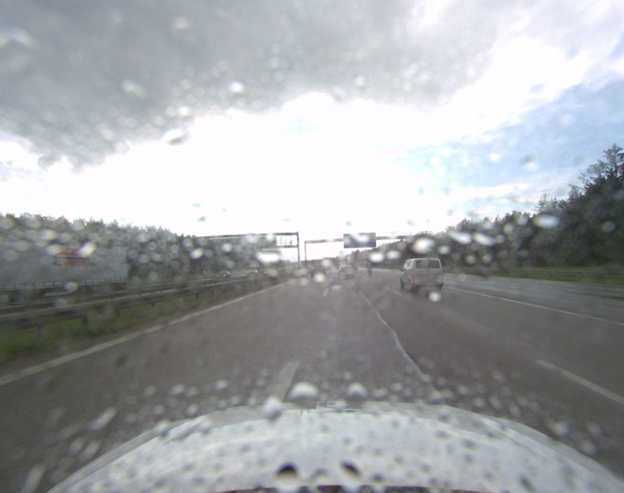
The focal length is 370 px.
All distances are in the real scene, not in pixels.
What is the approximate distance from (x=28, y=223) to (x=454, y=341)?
7860 cm

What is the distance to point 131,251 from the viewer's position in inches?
1383

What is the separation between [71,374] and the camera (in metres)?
5.39

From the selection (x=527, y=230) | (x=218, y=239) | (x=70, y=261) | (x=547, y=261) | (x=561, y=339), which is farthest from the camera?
(x=218, y=239)

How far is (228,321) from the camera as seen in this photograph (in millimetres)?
9931

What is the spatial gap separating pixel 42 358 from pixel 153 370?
2.49 m

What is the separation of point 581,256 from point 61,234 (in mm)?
80709

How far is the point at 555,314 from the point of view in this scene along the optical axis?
10.1 m

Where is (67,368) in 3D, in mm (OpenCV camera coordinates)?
(-3759, 1869, 5843)

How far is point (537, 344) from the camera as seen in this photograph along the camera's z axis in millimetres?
6357

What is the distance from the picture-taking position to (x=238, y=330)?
28.3 ft

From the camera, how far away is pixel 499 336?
722 centimetres

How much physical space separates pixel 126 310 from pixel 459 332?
31.8 ft

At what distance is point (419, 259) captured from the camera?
60.7ft

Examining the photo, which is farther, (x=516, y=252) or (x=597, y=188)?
(x=516, y=252)

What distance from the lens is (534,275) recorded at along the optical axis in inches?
1257

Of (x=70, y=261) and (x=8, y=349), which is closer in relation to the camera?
(x=8, y=349)

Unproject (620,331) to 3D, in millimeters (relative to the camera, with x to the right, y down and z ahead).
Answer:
(6316, 1725, 7147)

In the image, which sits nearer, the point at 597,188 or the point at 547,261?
the point at 597,188

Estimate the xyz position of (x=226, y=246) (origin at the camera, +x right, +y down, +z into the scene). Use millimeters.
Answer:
(-16923, 135, 75080)

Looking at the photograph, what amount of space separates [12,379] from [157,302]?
336 inches

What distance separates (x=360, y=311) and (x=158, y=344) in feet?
20.0

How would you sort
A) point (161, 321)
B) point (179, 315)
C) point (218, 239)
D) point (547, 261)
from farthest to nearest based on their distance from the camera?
point (218, 239) → point (547, 261) → point (179, 315) → point (161, 321)
